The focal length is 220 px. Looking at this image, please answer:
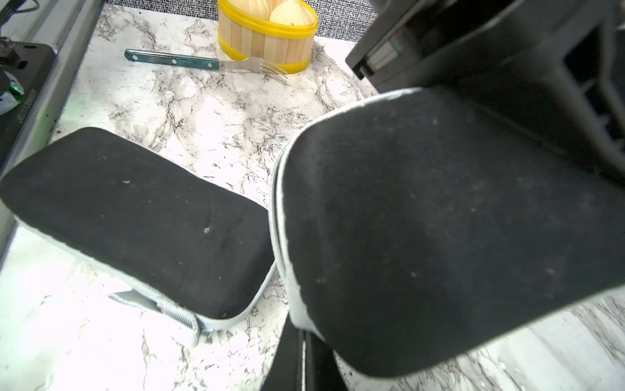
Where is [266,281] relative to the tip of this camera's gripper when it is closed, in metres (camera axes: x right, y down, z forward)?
(-0.027, 0.009, 0.058)

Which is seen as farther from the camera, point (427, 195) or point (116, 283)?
point (116, 283)

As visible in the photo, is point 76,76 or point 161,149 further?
point 76,76

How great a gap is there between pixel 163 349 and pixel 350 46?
62.2 cm

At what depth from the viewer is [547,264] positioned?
0.202 ft

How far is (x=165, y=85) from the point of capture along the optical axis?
0.966ft

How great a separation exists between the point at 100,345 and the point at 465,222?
20.7cm

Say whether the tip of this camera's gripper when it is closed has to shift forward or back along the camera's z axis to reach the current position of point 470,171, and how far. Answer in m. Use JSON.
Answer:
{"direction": "back", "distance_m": 0.033}

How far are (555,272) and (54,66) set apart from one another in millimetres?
449

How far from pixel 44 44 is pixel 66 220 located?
29.1 cm

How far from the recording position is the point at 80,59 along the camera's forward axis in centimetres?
28.6

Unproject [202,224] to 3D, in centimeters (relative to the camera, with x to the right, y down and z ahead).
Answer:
(-7.1, 2.3, 15.4)

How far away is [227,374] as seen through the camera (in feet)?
0.473

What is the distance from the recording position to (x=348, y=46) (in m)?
0.541

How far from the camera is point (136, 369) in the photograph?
0.136 m

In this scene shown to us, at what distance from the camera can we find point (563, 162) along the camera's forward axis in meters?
0.063

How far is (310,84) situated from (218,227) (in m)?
0.313

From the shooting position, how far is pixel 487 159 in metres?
0.063

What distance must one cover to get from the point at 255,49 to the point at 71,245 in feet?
1.067

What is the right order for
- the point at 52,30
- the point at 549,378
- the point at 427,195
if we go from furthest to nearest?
the point at 52,30 → the point at 549,378 → the point at 427,195

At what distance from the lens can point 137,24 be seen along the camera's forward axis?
368 millimetres

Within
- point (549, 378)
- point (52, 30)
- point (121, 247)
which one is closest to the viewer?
point (121, 247)

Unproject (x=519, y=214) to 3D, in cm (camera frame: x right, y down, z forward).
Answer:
(6.2, 0.7, 6.3)

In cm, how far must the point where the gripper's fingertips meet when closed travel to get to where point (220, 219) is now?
9.3

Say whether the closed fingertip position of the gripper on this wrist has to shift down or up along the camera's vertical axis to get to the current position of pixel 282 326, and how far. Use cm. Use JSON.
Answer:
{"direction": "down", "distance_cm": 4.7}

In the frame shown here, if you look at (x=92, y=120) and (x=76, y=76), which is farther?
(x=76, y=76)

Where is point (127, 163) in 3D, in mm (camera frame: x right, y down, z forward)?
(-136, -18, 169)
